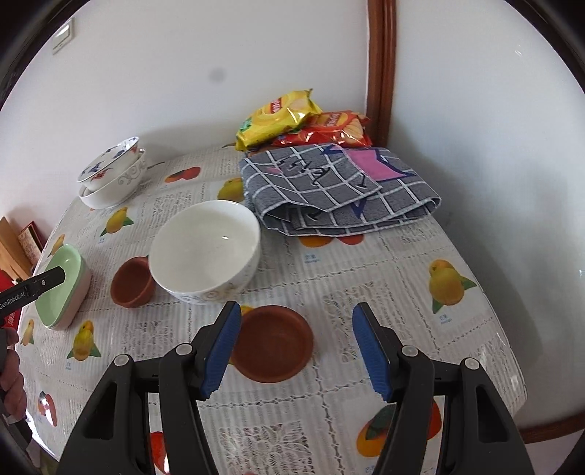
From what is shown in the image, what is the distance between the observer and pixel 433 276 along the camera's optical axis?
0.24m

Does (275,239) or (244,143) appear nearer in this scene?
(275,239)

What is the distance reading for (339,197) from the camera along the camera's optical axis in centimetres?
29.3

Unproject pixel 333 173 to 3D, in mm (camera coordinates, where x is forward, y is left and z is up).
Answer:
(328, -55, 115)

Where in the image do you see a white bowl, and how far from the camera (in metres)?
(206,251), 0.265 metres

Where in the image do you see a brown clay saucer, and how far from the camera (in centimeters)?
(272,344), 18.6 centimeters

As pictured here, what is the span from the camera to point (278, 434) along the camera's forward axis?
0.14m

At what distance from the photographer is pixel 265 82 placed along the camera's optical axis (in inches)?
16.90

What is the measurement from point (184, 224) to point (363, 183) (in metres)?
0.25

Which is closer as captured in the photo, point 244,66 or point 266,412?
point 266,412

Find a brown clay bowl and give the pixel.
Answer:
(132, 281)

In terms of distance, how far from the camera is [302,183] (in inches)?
12.27

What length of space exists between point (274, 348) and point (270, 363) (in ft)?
0.05

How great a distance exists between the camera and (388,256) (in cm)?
26.1

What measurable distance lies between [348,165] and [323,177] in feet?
0.15

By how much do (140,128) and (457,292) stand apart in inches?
28.40

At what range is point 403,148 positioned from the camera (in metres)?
0.49

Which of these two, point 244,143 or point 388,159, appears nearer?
point 388,159

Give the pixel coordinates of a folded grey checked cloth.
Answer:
(336, 190)

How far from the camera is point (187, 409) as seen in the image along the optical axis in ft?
0.15

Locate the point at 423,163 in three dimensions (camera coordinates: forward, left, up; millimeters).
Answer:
(441, -296, 200)
